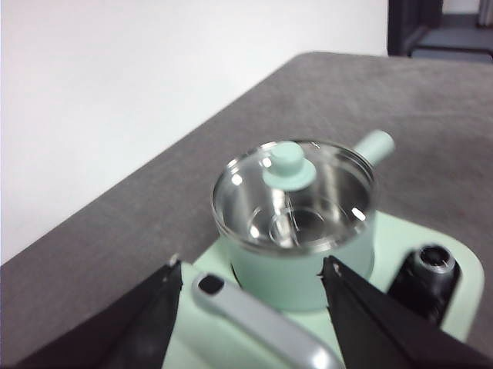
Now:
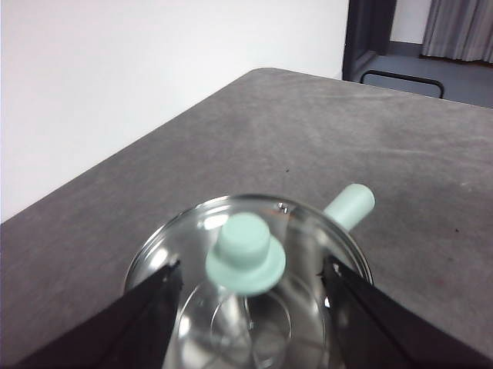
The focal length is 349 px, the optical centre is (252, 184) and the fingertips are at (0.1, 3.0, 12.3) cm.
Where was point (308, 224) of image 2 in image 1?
[334, 156]
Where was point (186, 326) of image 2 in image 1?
[254, 231]
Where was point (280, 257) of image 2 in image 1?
[311, 169]
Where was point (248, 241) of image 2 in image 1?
[288, 155]
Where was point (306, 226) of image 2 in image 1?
[333, 158]
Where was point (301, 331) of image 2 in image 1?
[331, 228]
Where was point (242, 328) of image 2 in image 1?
[291, 232]
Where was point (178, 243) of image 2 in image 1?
[246, 174]
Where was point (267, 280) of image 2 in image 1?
[303, 182]
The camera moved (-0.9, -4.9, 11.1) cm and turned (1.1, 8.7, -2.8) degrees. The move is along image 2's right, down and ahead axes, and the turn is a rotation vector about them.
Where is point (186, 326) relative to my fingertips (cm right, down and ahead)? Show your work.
In image 1: (254, 231)
Lens distortion: small
Without the rotation = (254, 231) rotated by (-1.1, -8.7, 2.8) degrees = (198, 237)
Shift in y = 237 − 326 = -89 px
Pixels from centre = 237 − 184 = 53 px
Depth = (focal length × move down − pixels from centre × move ahead) ÷ shift = (349 × (-4.9) − 53 × 11.1) ÷ (-89) = (-1710.1 − 588.3) ÷ (-89) = -2298.4 ÷ (-89) = 25.8 cm
Right of the camera = (x − centre x) × depth ÷ focal length = (186 − 252) × 25.8 ÷ 349 = -4.9 cm
Down from the camera = (y − centre y) × depth ÷ focal length = (326 − 184) × 25.8 ÷ 349 = 10.5 cm
From the fingertips = (right, down, depth) − fingertips = (-4.9, 10.5, 25.8) − (0.1, 3.0, 12.3) = (-5.0, 7.5, 13.5) cm
Would the fingertips close on that exact spot? no
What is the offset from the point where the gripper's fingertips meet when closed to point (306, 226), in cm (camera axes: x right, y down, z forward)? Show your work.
In image 1: (333, 158)
Lens distortion: small
Without the rotation = (333, 158) rotated by (-1.1, -8.7, 2.8) degrees = (280, 168)
Shift in y = 168 − 226 = -58 px
Pixels from centre = 168 − 184 = -16 px
Depth = (focal length × move down − pixels from centre × move ahead) ÷ shift = (349 × (-4.9) − (-16) × 11.1) ÷ (-58) = (-1710.1 − (-177.6)) ÷ (-58) = -1532.5 ÷ (-58) = 26.4 cm
Right of the camera = (x − centre x) × depth ÷ focal length = (306 − 252) × 26.4 ÷ 349 = 4.1 cm
Down from the camera = (y − centre y) × depth ÷ focal length = (226 − 184) × 26.4 ÷ 349 = 3.2 cm
From the fingertips = (right, down, depth) − fingertips = (4.1, 3.2, 26.4) − (0.1, 3.0, 12.3) = (4.0, 0.2, 14.1) cm
Would the fingertips close on that exact spot? no
